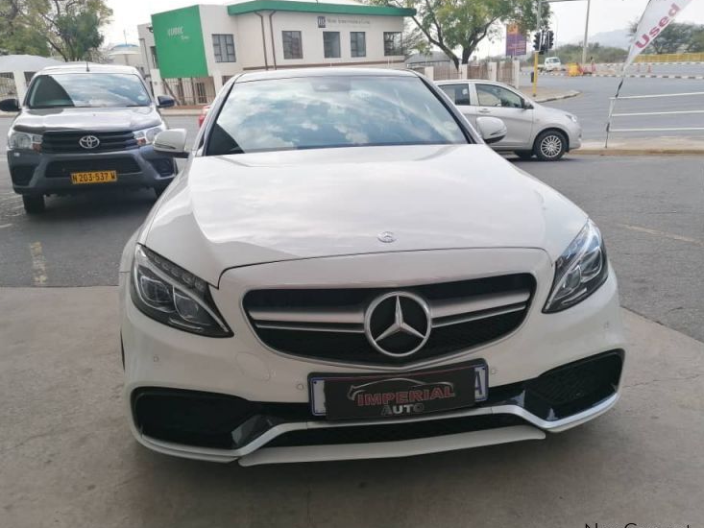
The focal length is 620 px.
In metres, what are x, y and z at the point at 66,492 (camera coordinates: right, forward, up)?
(-1.03, 2.25, -0.82)

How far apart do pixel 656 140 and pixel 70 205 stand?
11.1 metres

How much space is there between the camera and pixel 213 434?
2.02 m

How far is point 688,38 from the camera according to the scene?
7894 centimetres

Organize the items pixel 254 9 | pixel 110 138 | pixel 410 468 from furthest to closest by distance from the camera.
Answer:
pixel 254 9
pixel 110 138
pixel 410 468

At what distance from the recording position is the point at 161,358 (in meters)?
1.98

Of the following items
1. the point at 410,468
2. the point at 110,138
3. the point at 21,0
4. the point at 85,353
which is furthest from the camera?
the point at 21,0

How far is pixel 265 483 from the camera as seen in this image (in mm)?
2235

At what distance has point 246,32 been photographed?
37.1 metres

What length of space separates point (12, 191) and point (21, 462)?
304 inches

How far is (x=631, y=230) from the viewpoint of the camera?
5542mm

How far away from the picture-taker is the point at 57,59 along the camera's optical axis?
48873mm

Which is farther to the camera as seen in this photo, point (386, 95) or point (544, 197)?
point (386, 95)

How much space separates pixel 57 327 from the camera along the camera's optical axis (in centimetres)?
379

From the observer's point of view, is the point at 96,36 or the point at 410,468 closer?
the point at 410,468

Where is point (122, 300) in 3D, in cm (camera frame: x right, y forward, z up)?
(-85, 230, -14)

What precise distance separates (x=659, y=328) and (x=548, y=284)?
5.98ft

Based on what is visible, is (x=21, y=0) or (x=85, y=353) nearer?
(x=85, y=353)

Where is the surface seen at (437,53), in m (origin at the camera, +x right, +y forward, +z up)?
(8.70, 62.75, 21.47)

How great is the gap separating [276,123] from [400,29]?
4358 cm

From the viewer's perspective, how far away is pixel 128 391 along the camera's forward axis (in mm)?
2041

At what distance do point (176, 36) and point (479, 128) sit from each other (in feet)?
121

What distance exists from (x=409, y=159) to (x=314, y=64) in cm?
3834
